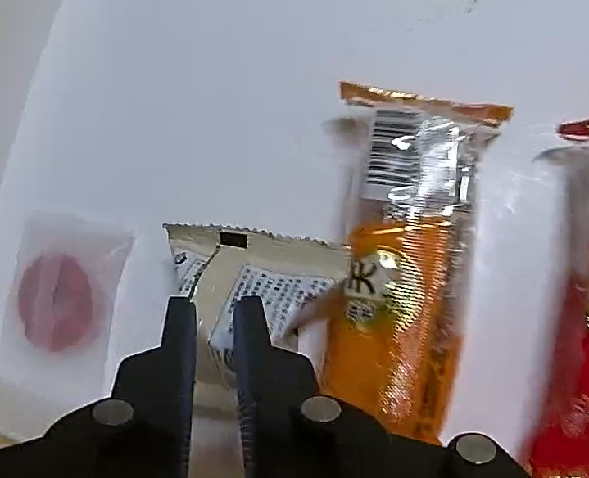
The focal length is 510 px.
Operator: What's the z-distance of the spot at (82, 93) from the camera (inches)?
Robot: Close to 8.8 inches.
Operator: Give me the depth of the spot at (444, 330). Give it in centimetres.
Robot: I'd estimate 14.2 centimetres.
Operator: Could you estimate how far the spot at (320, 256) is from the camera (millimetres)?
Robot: Depth: 155 millimetres.
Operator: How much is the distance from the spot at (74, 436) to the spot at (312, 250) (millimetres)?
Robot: Roughly 96 millimetres.
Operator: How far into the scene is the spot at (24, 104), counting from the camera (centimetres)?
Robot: It's 23.1 centimetres away.
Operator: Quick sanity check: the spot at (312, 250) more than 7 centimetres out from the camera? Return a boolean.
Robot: True
